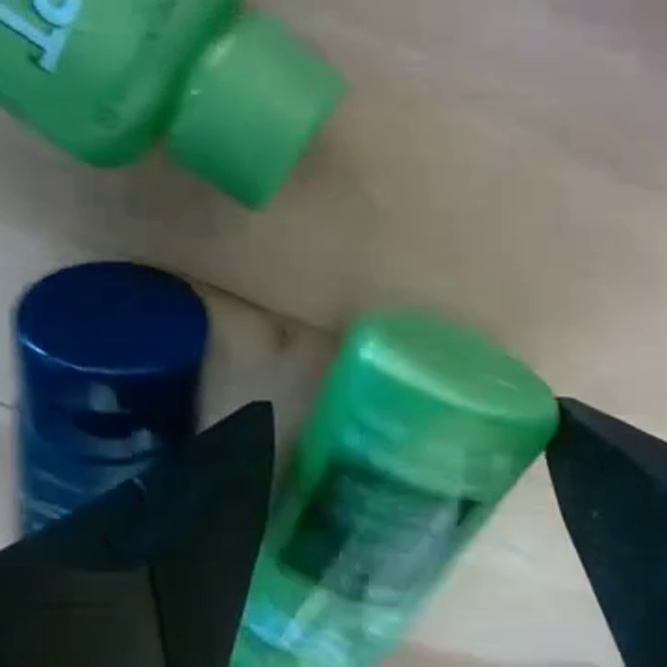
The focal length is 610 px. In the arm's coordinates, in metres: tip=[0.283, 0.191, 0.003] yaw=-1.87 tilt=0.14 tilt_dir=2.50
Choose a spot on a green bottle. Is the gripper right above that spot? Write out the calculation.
Green bottle: at (432, 425)
Where the gripper would land: (424, 435)
Gap right in the picture ~ 0.000 m
Gap up in the picture ~ 0.015 m
Picture right, in the arm's axes = (cos(yaw), sin(yaw)) = (cos(-1.87), sin(-1.87)) = (-0.295, -0.956)
Picture up, in the arm's axes = (-sin(yaw), cos(yaw)) = (0.956, -0.295)
Move = gap right * picture right + gap up * picture up = 0.000 * (-0.295, -0.956) + 0.015 * (0.956, -0.295) = (0.014, -0.004) m
Goal = tip + move = (0.283, 0.191) + (0.014, -0.004) = (0.297, 0.187) m
Length of the move = sqrt(0.014**2 + (-0.004)**2) = 0.015 m
Lined up (within 0.02 m)? 0.015 < 0.02, so yes
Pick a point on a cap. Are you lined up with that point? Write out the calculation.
Cap: at (264, 91)
Where the gripper would land: (424, 435)
Gap right in the picture ~ -0.022 m
Gap up in the picture ~ 0.059 m
Picture right, in the arm's axes = (cos(yaw), sin(yaw)) = (cos(-1.87), sin(-1.87)) = (-0.295, -0.956)
Picture up, in the arm's axes = (-sin(yaw), cos(yaw)) = (0.956, -0.295)
Move = gap right * picture right + gap up * picture up = -0.022 * (-0.295, -0.956) + 0.059 * (0.956, -0.295) = (0.063, 0.004) m
Goal = tip + move = (0.283, 0.191) + (0.063, 0.004) = (0.346, 0.195) m
Length of the move = sqrt(0.063**2 + 0.004**2) = 0.063 m
Lined up (within 0.02 m)? 0.063 >= 0.02, so no
